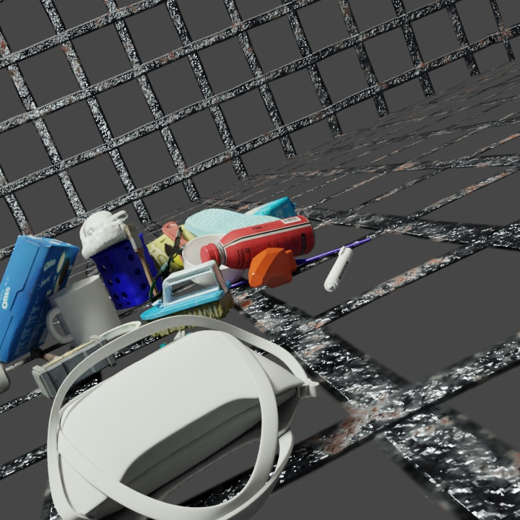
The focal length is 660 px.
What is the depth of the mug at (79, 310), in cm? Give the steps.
Endpoints: (47, 328), (110, 297)
Real size ≈ 11.5 cm
Apparent size = √((110 - 47)² + (328 - 297)²) = 70 px
Depth = focal length × real size / apparent size = 660 × 11.5 / 70 = 108.4 cm
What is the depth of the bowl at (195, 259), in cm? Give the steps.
Endpoints: (182, 248), (242, 275)
Real size ≈ 10.6 cm
Apparent size = √((242 - 182)² + (275 - 248)²) = 66 px
Depth = focal length × real size / apparent size = 660 × 10.6 / 66 = 106.0 cm
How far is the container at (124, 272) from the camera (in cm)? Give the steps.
Endpoints: (115, 243), (144, 303)
Real size ≈ 12.4 cm
Apparent size = √((144 - 115)² + (303 - 243)²) = 67 px
Depth = focal length × real size / apparent size = 660 × 12.4 / 67 = 122.1 cm
